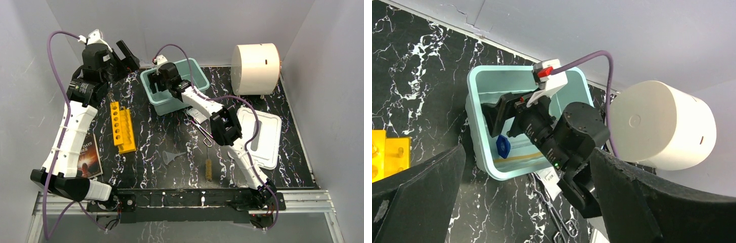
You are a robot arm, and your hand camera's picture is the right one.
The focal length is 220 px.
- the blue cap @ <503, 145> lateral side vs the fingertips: left
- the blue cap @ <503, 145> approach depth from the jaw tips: 206 millimeters
